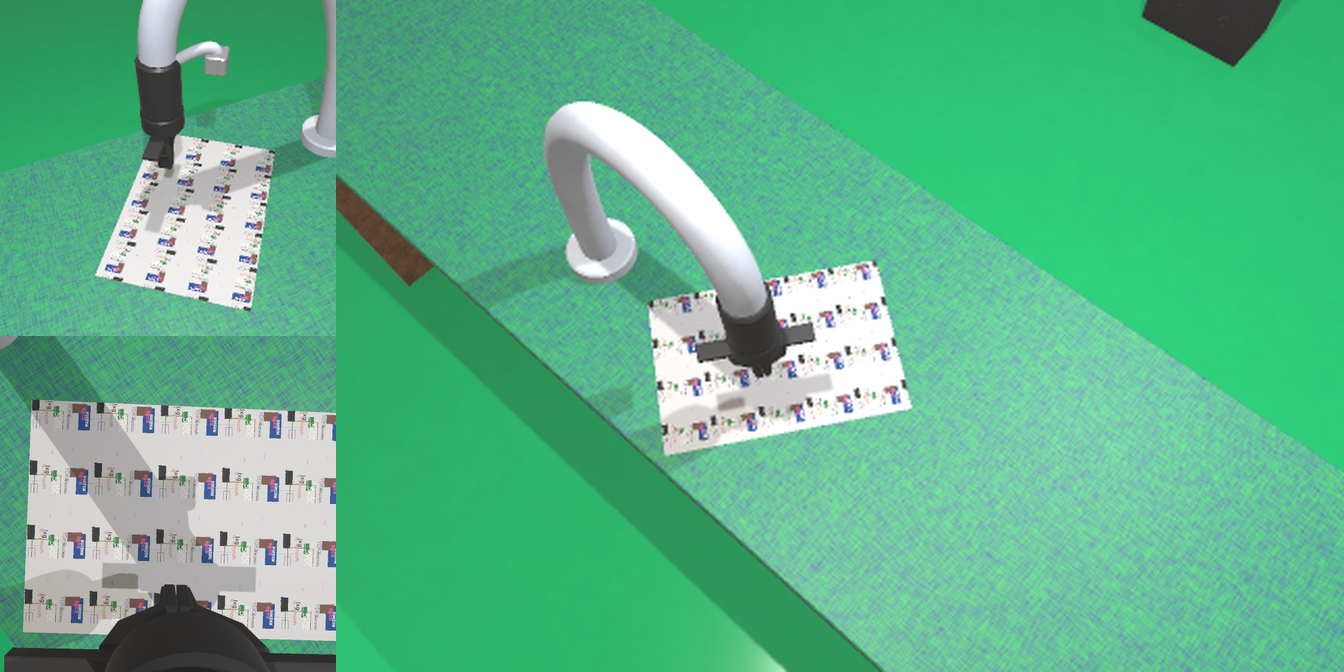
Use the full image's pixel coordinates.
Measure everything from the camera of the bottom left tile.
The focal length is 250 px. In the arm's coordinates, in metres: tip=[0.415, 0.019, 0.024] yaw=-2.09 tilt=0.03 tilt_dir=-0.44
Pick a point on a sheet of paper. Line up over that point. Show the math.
Sheet of paper: at (181, 516)
Where the gripper would land: (171, 573)
Gap right in the image: about 0.006 m
Gap up in the image: about 0.052 m
Image right, in the arm's axes = (cos(yaw), sin(yaw)) = (cos(-2.09), sin(-2.09)) = (-0.496, -0.868)
Image up, in the arm's axes = (-sin(yaw), cos(yaw)) = (0.868, -0.496)
Move = gap right * image right + gap up * image up = 0.006 * (-0.496, -0.868) + 0.052 * (0.868, -0.496) = (0.042, -0.031) m
Target = tip + move = (0.415, 0.019) + (0.042, -0.031) = (0.457, -0.012) m
Distance to move = sqrt(0.042^2 + (-0.031)^2) = 0.052 m
Already lined up (within 0.02 m)? 0.052 >= 0.02, so no
